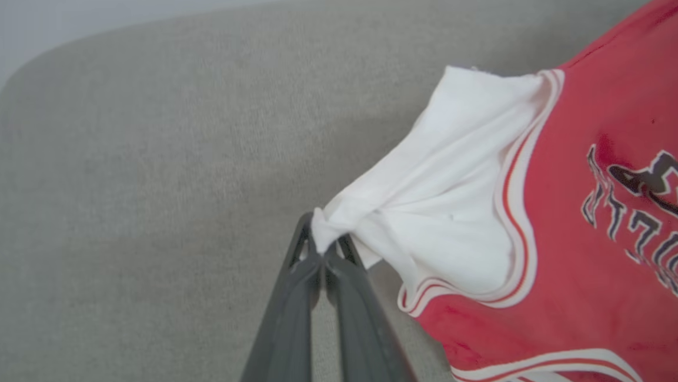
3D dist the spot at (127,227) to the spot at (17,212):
4.3 inches
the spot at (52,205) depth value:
8.8 inches
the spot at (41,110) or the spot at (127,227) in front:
The spot at (127,227)
